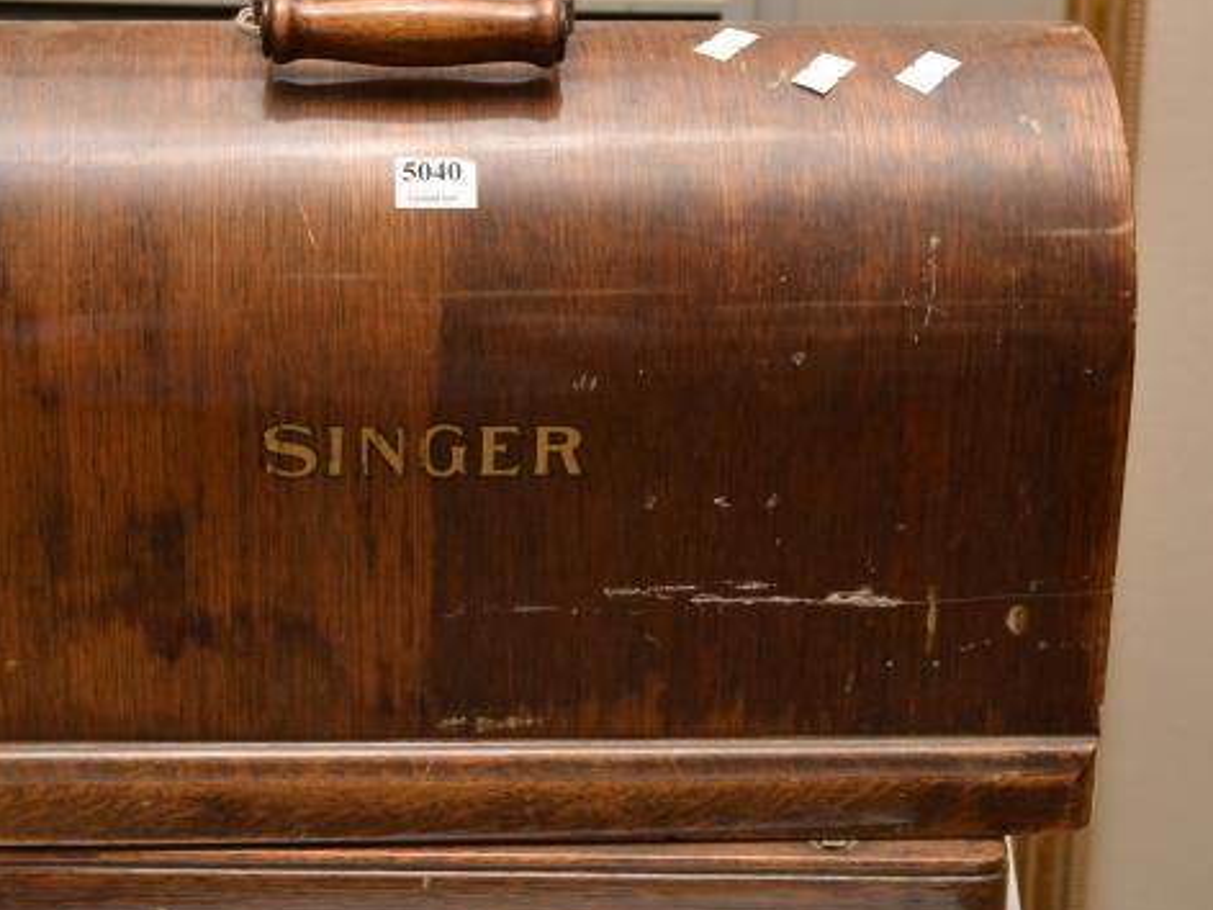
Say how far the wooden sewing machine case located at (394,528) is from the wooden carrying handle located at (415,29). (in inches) 7.1 inches
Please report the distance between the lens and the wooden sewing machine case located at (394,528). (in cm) 126.7 centimeters
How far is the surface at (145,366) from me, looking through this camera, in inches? 49.1 inches
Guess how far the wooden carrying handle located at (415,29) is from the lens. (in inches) 49.7 inches
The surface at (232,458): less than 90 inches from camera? yes
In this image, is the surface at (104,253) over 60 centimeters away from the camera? yes
